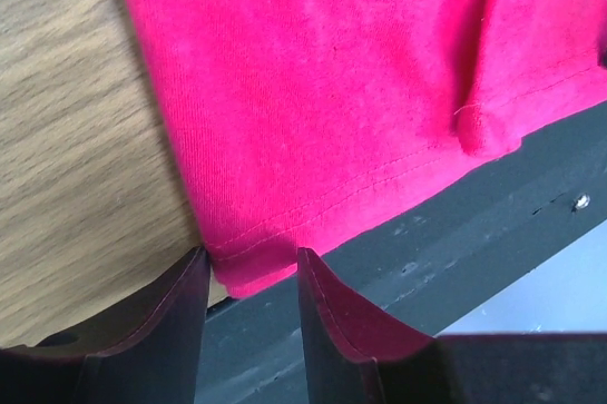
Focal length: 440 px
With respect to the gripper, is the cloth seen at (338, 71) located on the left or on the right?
To bring the tool in line with the cloth seen at (338, 71), nudge it right.
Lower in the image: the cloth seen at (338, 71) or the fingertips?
The fingertips are lower in the image.
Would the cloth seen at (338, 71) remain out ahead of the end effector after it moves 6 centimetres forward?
Nope.
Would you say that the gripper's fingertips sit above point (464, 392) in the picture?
Yep.
